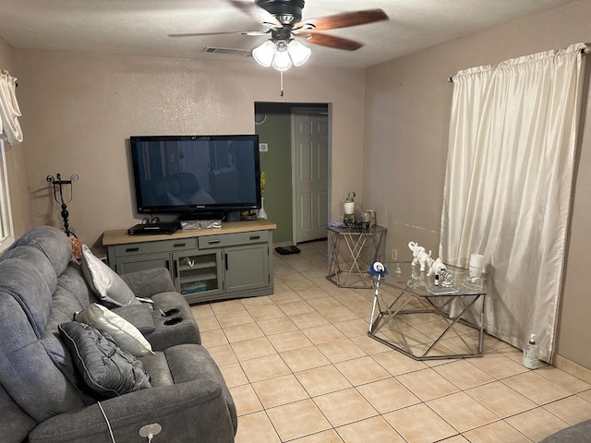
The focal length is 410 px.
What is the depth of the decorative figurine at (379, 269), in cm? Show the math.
Opposite edges: (369, 270), (387, 270)
Physical size ≈ 14.0 cm
Size in the image = 387 - 369 = 18 px
Distance from the camera = focal length * physical size / size in the image = 410 * 14.0 / 18 = 318.9 cm
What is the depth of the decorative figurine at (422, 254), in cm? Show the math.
Opposite edges: (409, 241), (428, 270)
Physical size ≈ 27.3 cm
Size in the image = sqrt((428 - 409)^2 + (270 - 241)^2) = 35 px
Distance from the camera = focal length * physical size / size in the image = 410 * 27.3 / 35 = 319.8 cm
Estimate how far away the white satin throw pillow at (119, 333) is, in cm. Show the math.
Opposite edges: (82, 310), (153, 354)
Physical size ≈ 39.9 cm
Size in the image = sqrt((153 - 82)^2 + (354 - 310)^2) = 84 px
Distance from the camera = focal length * physical size / size in the image = 410 * 39.9 / 84 = 194.8 cm
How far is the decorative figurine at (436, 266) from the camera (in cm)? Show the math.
Opposite edges: (429, 267), (446, 267)
Physical size ≈ 13.2 cm
Size in the image = 446 - 429 = 17 px
Distance from the camera = focal length * physical size / size in the image = 410 * 13.2 / 17 = 318.4 cm
